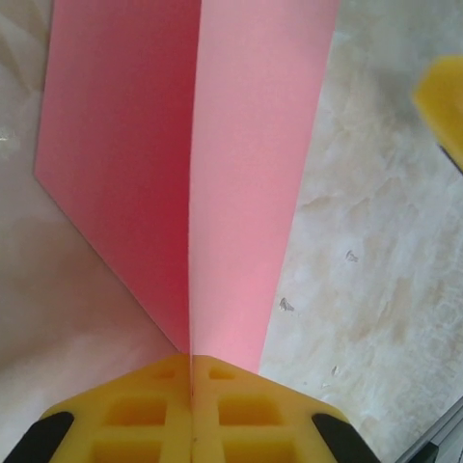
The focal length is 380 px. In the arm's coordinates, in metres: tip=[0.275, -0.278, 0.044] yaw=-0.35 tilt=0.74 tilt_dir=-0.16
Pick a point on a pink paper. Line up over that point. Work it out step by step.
Pink paper: at (123, 129)
Spot straight below the gripper: (125, 322)
Gap right in the image ≈ -0.006 m
Gap up in the image ≈ 0.057 m
Image right, in the arm's axes = (cos(yaw), sin(yaw)) = (cos(-0.35), sin(-0.35)) = (0.939, -0.343)
Image up, in the arm's axes = (-sin(yaw), cos(yaw)) = (0.343, 0.939)
Move = gap right * image right + gap up * image up = -0.006 * (0.939, -0.343) + 0.057 * (0.343, 0.939) = (0.014, 0.056) m
New position = tip + move = (0.275, -0.278) + (0.014, 0.056) = (0.289, -0.222) m
Distance to move = sqrt(0.014^2 + 0.056^2) = 0.058 m
Lined up before the move (within 0.02 m)? 0.058 >= 0.02, so no
